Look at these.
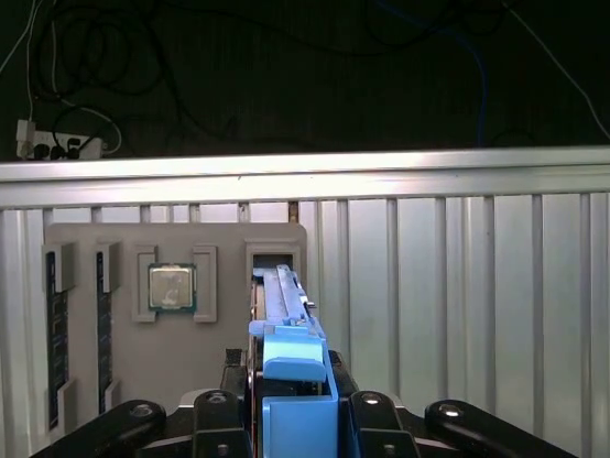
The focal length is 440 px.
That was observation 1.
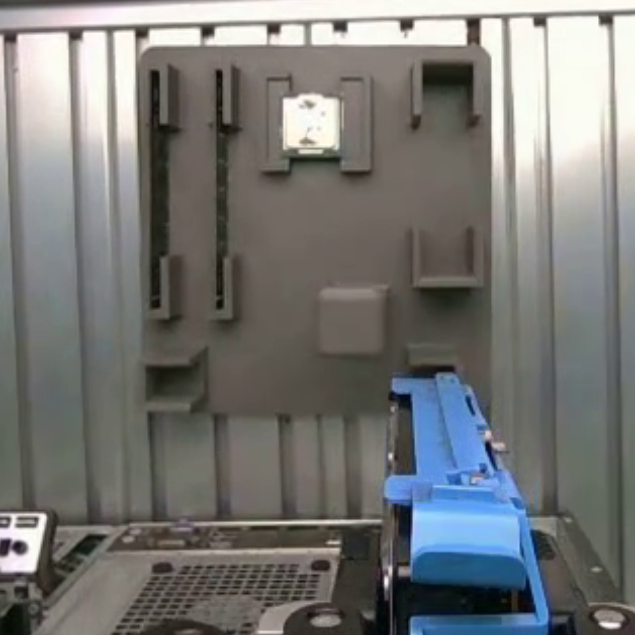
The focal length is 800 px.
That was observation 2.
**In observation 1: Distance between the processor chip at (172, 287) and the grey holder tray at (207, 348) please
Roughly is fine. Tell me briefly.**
About 6cm, straight-line.

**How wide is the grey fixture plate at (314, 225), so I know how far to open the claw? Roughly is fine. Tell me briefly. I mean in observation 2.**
About 20cm.

